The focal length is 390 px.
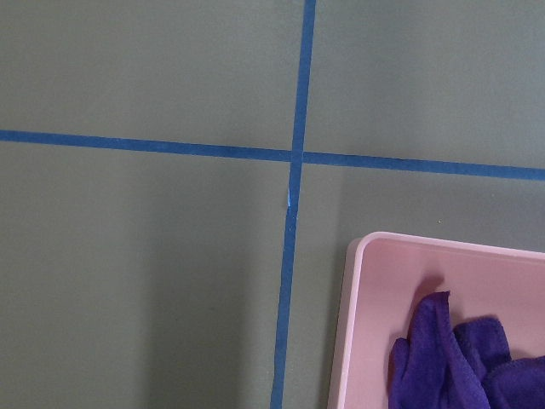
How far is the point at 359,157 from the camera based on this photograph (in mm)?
345

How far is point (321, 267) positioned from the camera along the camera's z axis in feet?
1.132

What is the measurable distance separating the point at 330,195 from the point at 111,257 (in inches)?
8.03

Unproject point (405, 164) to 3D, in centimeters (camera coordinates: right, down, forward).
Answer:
(11.5, -3.3, 34.3)

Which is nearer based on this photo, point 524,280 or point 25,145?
point 524,280

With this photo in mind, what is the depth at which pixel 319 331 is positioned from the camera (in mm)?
344

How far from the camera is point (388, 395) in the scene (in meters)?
0.337

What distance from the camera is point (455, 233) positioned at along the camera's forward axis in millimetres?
340

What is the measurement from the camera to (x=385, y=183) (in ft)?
1.127

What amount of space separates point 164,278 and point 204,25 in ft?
0.755

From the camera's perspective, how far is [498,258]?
0.335m

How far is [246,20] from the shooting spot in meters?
0.353

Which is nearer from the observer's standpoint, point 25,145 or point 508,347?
point 508,347

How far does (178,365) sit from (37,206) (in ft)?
0.633

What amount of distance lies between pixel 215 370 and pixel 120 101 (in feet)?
0.837

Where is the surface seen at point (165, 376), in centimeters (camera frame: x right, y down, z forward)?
(-9.6, 15.4, 35.0)

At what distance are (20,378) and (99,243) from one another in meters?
0.144

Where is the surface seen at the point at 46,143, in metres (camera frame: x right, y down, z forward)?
(-0.208, -0.055, 0.360)

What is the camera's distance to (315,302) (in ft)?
1.132

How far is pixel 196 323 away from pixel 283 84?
8.89 inches
